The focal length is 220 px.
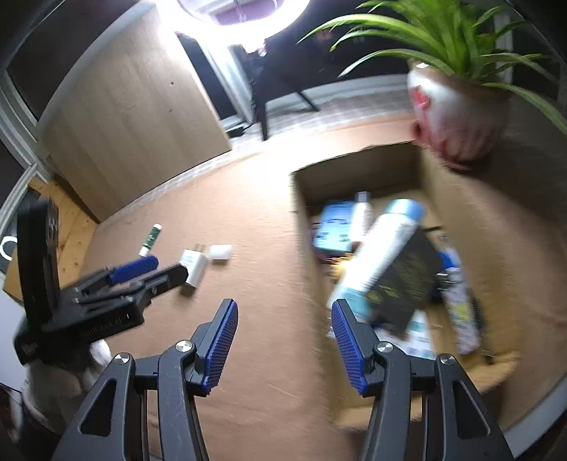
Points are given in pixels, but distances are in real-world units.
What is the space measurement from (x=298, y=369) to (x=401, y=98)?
572 millimetres

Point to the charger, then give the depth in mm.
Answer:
(193, 265), 284 mm

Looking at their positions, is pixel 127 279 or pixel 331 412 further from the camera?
pixel 127 279

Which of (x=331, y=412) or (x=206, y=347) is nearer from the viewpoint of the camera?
(x=206, y=347)

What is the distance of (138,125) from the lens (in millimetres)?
399

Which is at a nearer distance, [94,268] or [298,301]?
[298,301]

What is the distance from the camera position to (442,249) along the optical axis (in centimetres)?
20.1

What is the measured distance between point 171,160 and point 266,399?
0.524 m

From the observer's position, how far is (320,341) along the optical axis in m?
0.150

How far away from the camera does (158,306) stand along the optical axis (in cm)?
29.4

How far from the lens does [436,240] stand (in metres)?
0.208

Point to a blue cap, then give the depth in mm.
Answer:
(406,209), 205 mm

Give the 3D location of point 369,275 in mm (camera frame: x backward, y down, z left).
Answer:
(-173, 37, -72)

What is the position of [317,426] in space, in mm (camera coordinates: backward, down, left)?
(-149, 186, -33)

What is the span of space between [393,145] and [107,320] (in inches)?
12.48

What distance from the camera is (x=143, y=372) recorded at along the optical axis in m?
0.057

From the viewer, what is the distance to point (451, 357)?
0.058m

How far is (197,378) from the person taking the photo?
0.197 ft

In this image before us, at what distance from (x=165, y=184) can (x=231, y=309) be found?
1.680 feet

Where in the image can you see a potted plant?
(458,116)

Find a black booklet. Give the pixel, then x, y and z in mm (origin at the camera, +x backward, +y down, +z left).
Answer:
(408, 281), at (-165, 42, -107)
